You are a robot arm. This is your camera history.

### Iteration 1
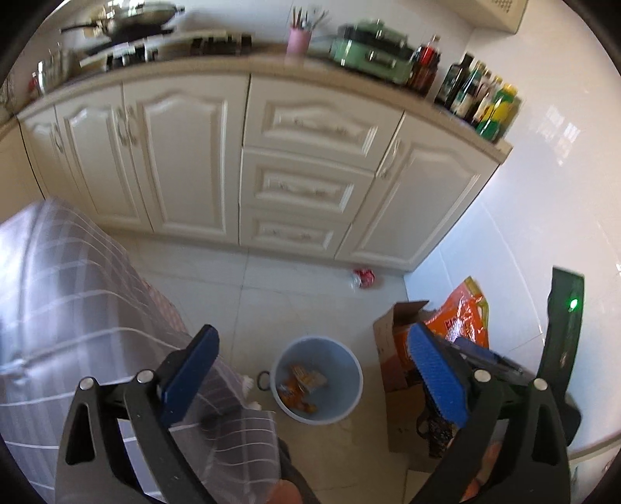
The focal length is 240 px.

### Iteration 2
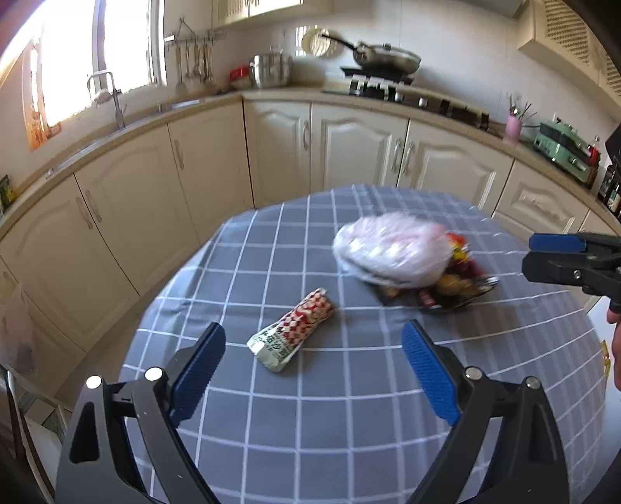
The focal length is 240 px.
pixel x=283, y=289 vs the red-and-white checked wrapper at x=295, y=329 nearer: the red-and-white checked wrapper at x=295, y=329
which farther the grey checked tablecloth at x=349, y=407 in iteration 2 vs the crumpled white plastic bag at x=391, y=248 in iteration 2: the crumpled white plastic bag
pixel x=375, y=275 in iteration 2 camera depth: 0.198 metres
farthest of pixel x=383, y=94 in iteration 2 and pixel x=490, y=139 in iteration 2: pixel x=383, y=94 in iteration 2
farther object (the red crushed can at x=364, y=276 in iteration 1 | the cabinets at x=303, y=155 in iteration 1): the red crushed can
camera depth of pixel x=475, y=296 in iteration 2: 0.185 metres
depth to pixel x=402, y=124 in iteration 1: 0.544 metres
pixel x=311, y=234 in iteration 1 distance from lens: 0.916 metres
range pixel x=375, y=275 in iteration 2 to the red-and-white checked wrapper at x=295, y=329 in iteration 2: 0.081 metres
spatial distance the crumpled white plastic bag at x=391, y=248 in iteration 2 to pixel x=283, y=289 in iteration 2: 0.101 metres
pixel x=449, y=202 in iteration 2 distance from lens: 0.336 metres
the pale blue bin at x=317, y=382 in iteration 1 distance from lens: 0.741 metres
